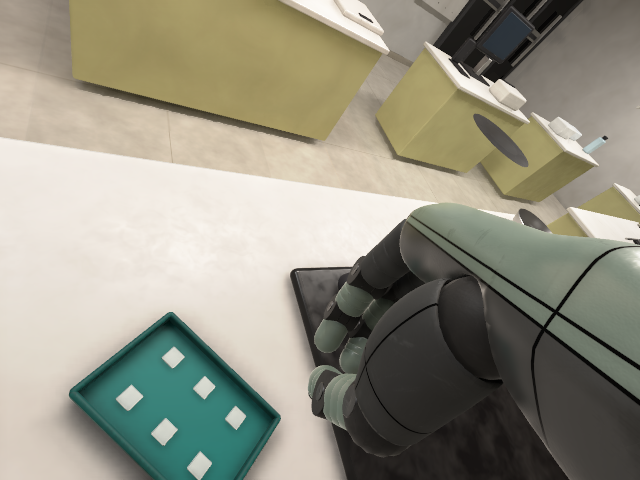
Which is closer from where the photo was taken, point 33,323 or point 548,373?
point 548,373

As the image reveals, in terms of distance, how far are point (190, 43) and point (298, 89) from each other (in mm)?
683

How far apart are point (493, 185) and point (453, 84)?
208.5cm

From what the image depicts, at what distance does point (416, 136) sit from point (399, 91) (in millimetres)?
528

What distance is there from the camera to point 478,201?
364.5 centimetres

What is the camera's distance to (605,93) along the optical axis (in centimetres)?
500.2

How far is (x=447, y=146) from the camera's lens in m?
3.210

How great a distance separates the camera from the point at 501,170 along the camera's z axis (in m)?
4.050

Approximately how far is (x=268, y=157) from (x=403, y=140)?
148.5 cm

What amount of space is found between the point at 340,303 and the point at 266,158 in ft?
6.871

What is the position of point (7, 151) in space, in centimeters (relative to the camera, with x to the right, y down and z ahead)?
(-48.8, -13.8, 49.5)

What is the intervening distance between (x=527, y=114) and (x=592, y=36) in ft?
4.430

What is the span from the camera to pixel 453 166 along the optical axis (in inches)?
140.27

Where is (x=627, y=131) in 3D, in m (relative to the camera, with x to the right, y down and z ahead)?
(4.632, -1.634, 4.781)

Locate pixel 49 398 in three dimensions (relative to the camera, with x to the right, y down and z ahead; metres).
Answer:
(-0.311, 0.182, 0.365)

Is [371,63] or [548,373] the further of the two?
[371,63]

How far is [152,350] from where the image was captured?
0.434 m

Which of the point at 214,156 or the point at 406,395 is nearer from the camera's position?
the point at 406,395

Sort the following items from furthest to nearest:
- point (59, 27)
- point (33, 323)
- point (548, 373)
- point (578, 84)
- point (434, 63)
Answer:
1. point (578, 84)
2. point (434, 63)
3. point (59, 27)
4. point (33, 323)
5. point (548, 373)

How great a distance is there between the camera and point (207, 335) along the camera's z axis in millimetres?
491

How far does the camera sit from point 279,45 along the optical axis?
5.928ft

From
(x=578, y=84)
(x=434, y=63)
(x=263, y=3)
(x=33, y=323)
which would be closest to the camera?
(x=33, y=323)

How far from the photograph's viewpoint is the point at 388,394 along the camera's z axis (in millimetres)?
97
